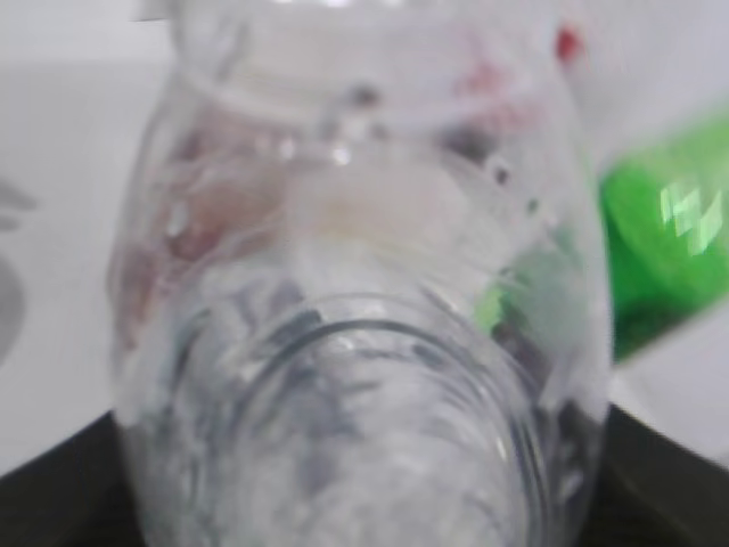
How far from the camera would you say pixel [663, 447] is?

~0.075 metres

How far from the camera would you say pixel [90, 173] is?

~0.275 metres

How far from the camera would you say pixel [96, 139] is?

~0.288 metres

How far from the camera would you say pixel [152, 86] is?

~0.328 metres

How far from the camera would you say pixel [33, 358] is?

~0.216 metres

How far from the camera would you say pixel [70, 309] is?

~0.233 metres

